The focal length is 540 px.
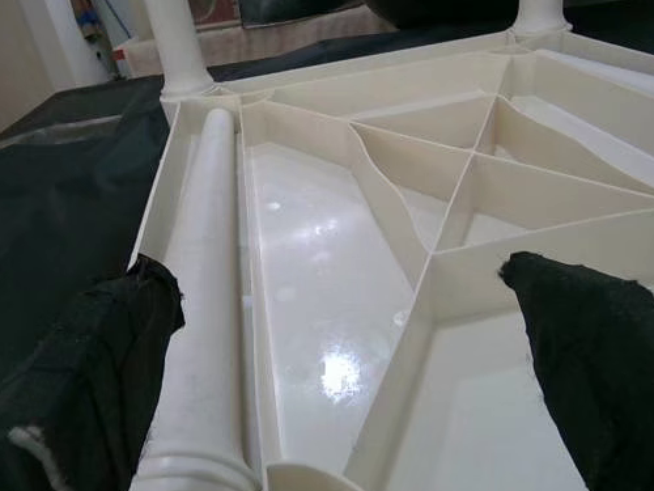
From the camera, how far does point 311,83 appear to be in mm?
419

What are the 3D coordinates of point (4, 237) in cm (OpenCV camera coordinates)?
(-20.8, -0.5, 34.0)

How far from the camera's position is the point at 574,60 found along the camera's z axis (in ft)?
1.30

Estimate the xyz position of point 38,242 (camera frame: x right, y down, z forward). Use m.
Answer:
(-0.179, -0.002, 0.327)

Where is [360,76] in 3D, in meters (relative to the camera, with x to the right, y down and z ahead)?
(0.026, -0.132, 0.417)

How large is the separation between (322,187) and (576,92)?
0.632 ft

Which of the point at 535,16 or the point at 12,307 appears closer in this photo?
the point at 12,307

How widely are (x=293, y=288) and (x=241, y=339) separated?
3.5 cm

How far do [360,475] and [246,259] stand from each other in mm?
132

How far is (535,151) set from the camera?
293 mm

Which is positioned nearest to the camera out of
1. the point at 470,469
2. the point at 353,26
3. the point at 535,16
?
the point at 470,469

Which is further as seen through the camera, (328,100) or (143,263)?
(328,100)

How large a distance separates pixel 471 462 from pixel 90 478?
0.11 metres

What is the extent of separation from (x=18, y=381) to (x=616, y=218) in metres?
0.18

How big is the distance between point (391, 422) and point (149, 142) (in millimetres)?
374

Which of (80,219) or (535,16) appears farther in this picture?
(535,16)

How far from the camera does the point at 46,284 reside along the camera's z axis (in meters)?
0.28

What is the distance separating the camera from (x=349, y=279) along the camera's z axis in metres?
0.23

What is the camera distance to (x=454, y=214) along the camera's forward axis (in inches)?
9.17

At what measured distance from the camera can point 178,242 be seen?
24.1 centimetres

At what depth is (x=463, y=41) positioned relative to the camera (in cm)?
45.8

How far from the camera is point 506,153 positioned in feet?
1.03

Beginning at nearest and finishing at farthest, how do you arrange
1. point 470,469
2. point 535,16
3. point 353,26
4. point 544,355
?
1. point 544,355
2. point 470,469
3. point 535,16
4. point 353,26
